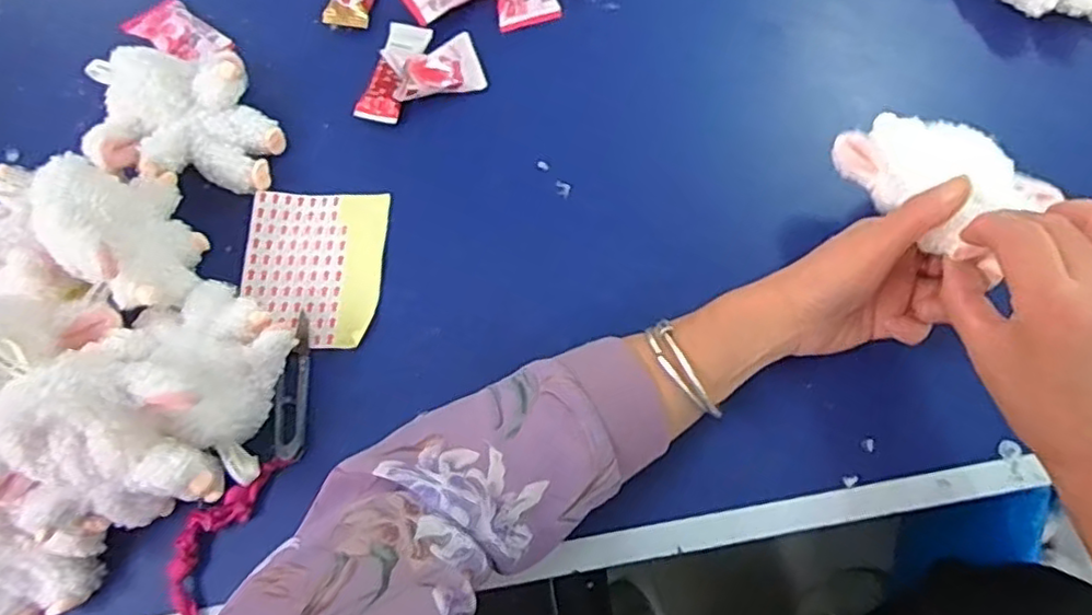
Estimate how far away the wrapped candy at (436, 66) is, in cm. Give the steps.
Edges: (393, 93), (485, 74)
Real size ≈ 7.5 cm
Size in the image = sqrt((485 - 393)^2 + (93 - 74)^2) = 94 px
Focal length ≈ 680 px
Depth = focal length * real size / size in the image = 680 * 7.5 / 94 = 54.3 cm
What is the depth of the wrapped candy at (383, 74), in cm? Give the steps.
Edges: (412, 25), (373, 121)
Real size ≈ 8.4 cm
Size in the image = sqrt((412 - 373)^2 + (121 - 25)^2) = 104 px
Depth = focal length * real size / size in the image = 680 * 8.4 / 104 = 54.9 cm
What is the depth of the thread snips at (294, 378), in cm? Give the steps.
Edges: (300, 312), (292, 462)
Real size ≈ 10.2 cm
Size in the image = sqrt((300 - 292)^2 + (462 - 312)^2) = 150 px
Depth = focal length * real size / size in the image = 680 * 10.2 / 150 = 46.2 cm
